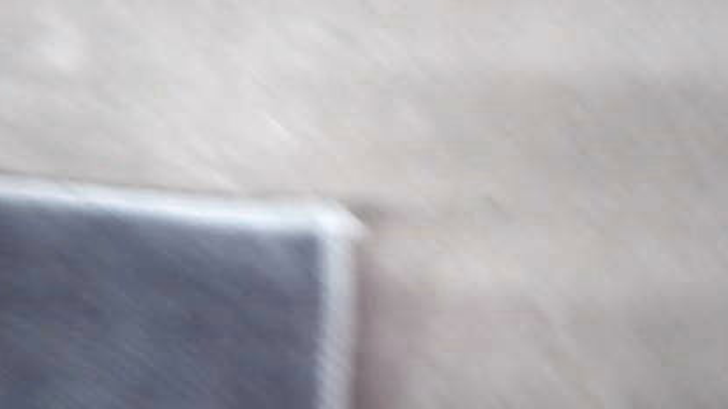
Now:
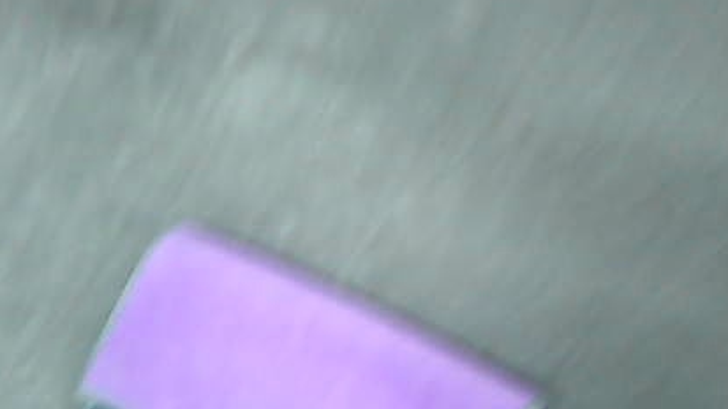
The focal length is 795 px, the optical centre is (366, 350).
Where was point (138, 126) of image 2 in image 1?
out of view
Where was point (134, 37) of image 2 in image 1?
out of view
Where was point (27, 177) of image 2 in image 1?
out of view
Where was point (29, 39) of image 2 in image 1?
out of view
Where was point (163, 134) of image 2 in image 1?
out of view
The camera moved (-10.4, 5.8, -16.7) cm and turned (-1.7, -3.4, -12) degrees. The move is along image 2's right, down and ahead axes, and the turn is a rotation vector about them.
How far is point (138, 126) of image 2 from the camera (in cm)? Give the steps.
Match in image 1: out of view, so can't triangulate
Estimated depth: about 50.1 cm
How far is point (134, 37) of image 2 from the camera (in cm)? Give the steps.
Match in image 1: out of view, so can't triangulate
Estimated depth: about 52.1 cm
